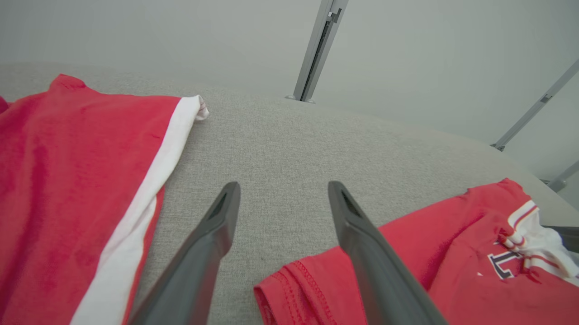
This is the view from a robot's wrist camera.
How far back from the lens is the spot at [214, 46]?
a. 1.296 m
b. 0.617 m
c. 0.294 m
b.
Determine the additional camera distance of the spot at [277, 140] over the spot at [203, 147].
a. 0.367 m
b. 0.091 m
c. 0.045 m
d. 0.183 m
c.
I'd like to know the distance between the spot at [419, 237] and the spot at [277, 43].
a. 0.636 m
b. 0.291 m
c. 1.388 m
a.
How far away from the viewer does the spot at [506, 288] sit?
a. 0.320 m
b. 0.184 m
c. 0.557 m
b.
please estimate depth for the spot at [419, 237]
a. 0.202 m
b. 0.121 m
a.
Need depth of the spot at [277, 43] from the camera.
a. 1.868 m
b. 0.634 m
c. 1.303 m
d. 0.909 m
b.
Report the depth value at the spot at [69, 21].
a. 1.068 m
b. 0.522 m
b.
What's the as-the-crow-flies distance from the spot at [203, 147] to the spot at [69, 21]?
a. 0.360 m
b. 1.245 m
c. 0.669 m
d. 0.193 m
c.
